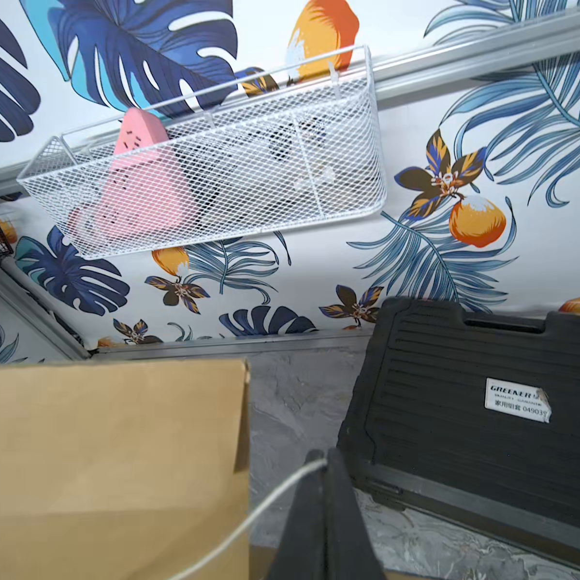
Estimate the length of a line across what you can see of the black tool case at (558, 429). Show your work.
Actual size ≈ 28.1 cm
Edge pixels: (547, 555), (570, 315)
Size in pixels = √((570 - 547)² + (555 - 315)²) = 241 px
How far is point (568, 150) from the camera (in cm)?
39.6
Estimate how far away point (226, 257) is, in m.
0.58
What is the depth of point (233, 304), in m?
0.66
